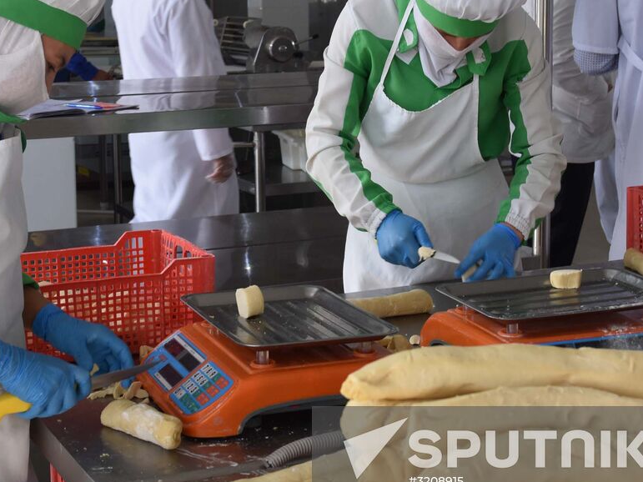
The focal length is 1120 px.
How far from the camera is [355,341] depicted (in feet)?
5.54

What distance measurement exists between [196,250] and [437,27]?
2.24ft

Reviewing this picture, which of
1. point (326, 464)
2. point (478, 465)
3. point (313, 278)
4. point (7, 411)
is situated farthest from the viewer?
point (313, 278)

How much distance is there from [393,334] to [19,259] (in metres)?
0.60

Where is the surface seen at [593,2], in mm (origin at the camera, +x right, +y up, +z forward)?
(863, 759, 3570)

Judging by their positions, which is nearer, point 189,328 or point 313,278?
point 189,328

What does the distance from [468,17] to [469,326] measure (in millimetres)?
695

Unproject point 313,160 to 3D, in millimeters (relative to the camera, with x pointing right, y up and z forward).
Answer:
(-16, 175, 2430)

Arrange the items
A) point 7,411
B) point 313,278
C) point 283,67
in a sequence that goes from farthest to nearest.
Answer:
point 283,67 → point 313,278 → point 7,411

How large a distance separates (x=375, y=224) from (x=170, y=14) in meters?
2.31

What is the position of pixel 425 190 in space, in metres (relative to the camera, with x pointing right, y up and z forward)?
(0.24, 0.12, 2.59)

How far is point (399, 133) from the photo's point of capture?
2.49 metres

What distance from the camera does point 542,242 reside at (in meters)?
3.23

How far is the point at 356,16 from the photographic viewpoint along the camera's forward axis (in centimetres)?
241

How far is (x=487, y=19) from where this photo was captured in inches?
86.9

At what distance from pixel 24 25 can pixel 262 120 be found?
83.4 inches

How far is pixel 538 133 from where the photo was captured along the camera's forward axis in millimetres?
2514

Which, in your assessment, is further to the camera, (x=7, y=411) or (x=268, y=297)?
(x=268, y=297)

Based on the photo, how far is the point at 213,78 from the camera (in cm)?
464

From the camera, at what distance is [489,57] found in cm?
244

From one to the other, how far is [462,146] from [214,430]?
3.85ft

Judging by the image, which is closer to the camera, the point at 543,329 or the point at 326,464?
the point at 326,464

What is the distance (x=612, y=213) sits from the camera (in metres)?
4.42
